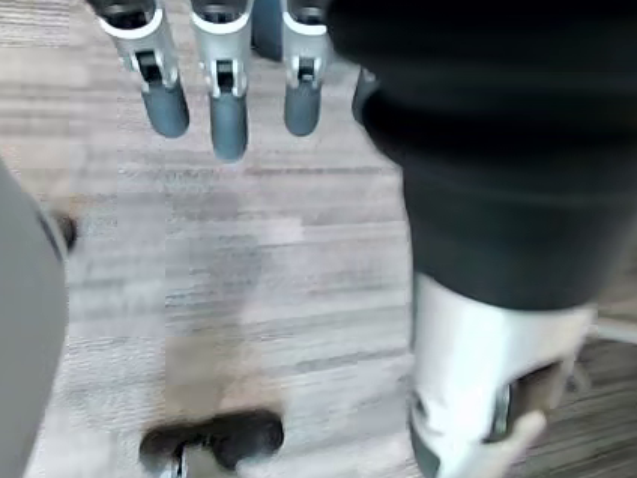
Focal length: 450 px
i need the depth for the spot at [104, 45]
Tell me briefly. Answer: Approximately 53.2 cm.
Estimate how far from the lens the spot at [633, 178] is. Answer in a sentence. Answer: It's about 5.6 cm away.
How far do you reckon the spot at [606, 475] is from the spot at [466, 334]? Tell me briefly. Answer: ~104.1 cm
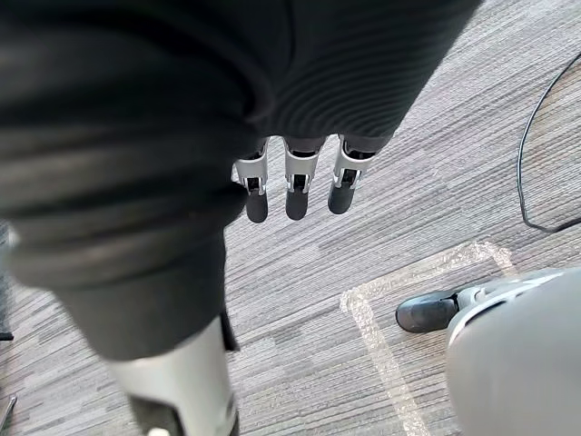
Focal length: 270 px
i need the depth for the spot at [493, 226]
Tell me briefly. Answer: Approximately 50.2 cm.
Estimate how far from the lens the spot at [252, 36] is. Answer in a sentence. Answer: It's about 4.5 cm away.
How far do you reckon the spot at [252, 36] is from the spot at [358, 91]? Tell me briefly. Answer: ~3.0 cm
